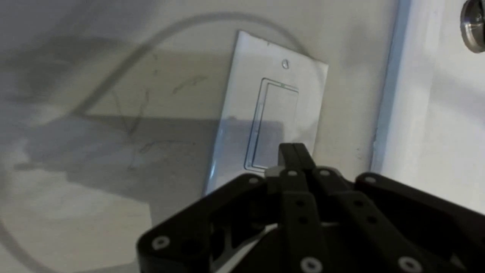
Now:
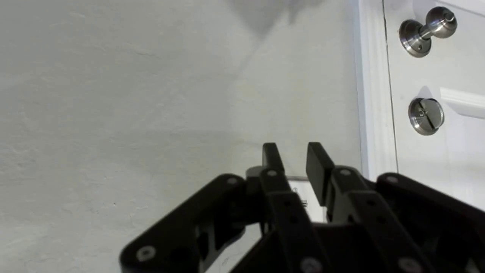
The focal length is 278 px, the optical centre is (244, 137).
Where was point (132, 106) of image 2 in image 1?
out of view
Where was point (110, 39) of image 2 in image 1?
out of view
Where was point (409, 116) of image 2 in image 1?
[461, 20]
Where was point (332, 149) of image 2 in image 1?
[354, 22]
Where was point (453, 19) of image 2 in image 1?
out of view
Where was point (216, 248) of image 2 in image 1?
on the gripper
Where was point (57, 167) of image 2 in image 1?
out of view
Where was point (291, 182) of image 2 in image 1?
[283, 49]
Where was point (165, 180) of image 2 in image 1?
out of view
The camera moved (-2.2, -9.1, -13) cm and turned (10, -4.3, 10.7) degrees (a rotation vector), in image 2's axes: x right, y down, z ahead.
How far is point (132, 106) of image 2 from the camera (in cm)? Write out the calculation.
Match in image 1: out of view, so can't triangulate
Depth: about 30.7 cm
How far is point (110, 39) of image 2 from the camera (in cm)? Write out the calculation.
Match in image 1: out of view, so can't triangulate
Depth: about 31.5 cm
